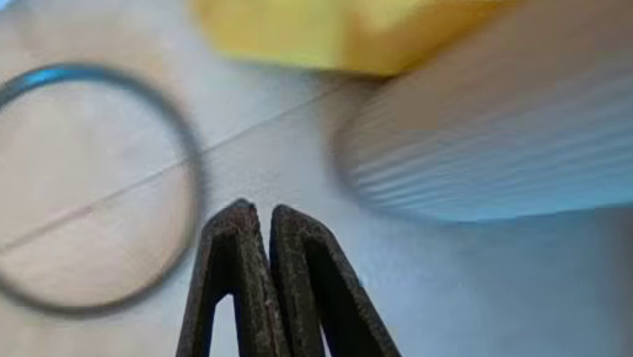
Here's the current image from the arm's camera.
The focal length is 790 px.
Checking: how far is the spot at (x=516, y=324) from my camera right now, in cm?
Approximately 87.2 cm.

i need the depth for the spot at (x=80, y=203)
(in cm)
Approximately 77.3 cm.

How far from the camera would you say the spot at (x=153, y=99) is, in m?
Approximately 0.793 m.

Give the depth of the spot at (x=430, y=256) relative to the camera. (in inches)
Approximately 33.8 in.

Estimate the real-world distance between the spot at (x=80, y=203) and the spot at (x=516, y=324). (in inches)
Approximately 18.9 in.

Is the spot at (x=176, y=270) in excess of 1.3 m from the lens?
No.

